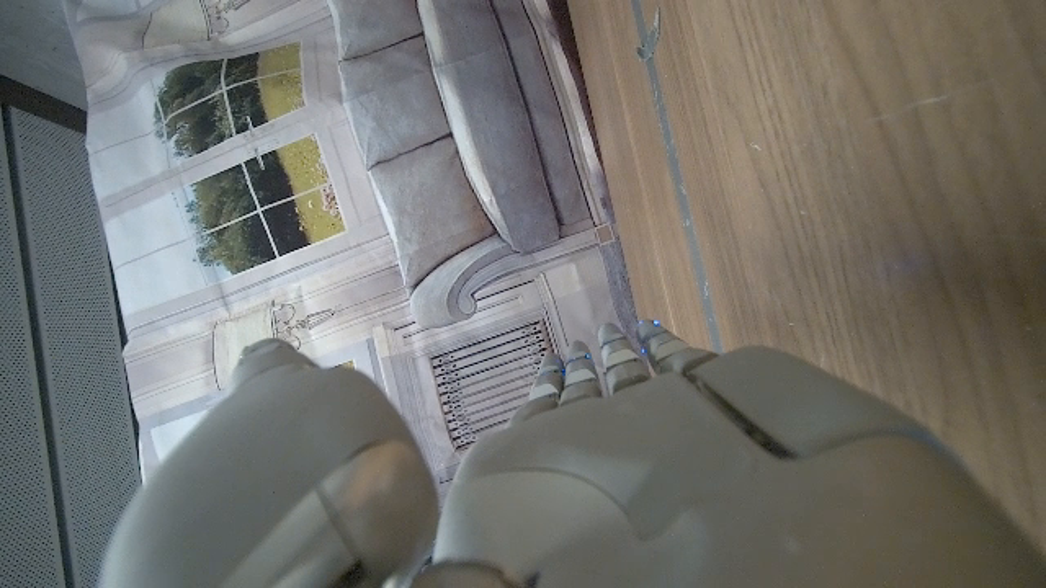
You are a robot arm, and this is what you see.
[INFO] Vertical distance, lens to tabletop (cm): 11.1
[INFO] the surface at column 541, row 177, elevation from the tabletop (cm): 9.2
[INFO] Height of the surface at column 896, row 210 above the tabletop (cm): 0.0
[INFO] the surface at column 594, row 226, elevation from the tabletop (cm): 3.0
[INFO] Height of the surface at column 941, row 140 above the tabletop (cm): 0.0
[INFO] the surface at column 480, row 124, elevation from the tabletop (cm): 16.5
